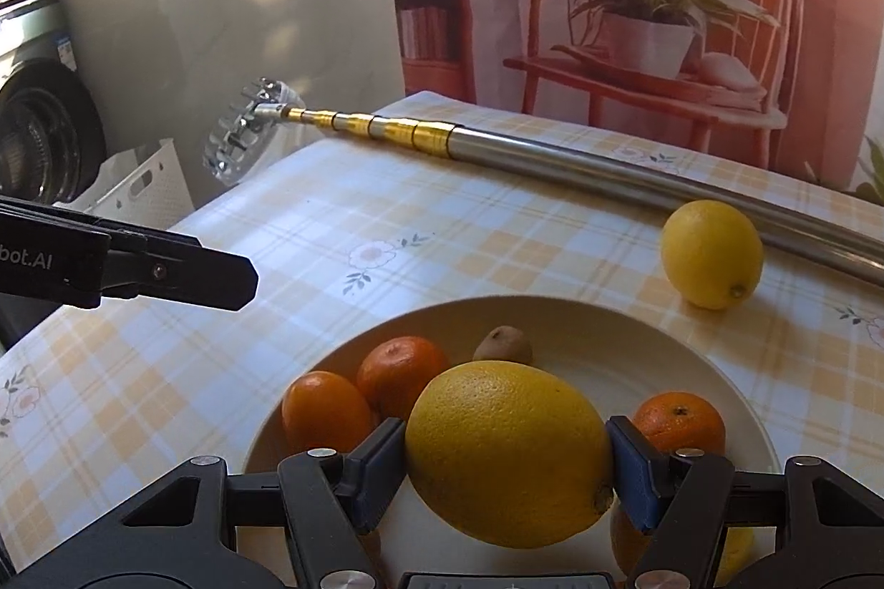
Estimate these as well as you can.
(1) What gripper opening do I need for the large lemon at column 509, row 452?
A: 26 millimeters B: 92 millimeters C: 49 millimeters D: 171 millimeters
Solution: C
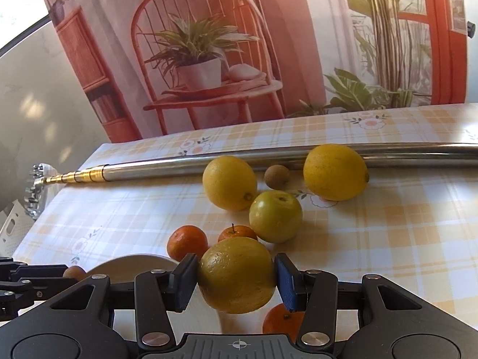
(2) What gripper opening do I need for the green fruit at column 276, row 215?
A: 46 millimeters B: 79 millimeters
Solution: A
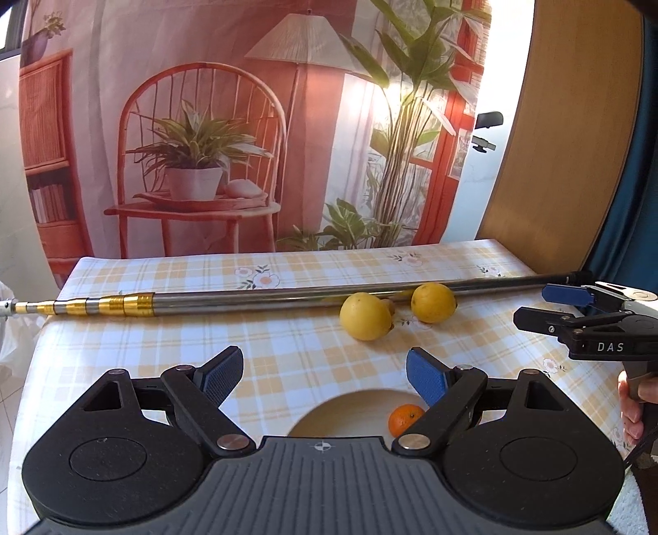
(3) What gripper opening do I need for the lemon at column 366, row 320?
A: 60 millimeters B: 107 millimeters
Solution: A
